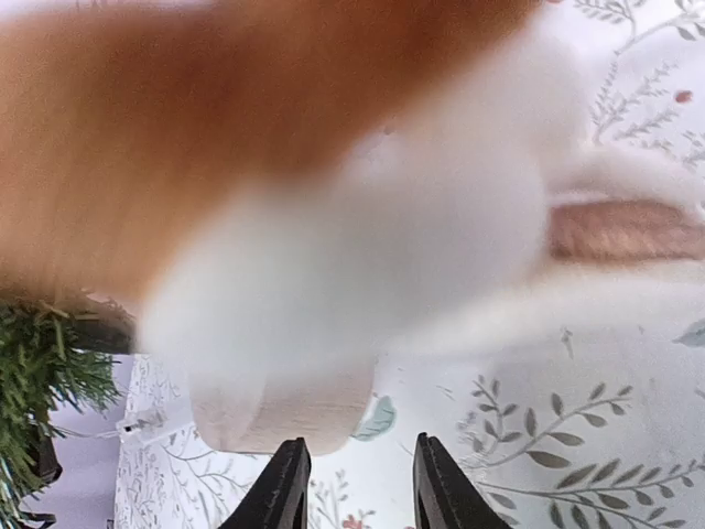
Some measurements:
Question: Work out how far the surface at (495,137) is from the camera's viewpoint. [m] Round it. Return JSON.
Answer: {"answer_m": 0.14}

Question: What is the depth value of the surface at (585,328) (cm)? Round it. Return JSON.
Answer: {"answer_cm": 9}

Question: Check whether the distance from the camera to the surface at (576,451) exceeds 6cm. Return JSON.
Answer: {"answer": true}

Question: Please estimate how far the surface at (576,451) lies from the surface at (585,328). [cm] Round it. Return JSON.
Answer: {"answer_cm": 4}

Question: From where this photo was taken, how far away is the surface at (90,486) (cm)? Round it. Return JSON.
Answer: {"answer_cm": 45}

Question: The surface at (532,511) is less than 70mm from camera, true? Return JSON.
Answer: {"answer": false}

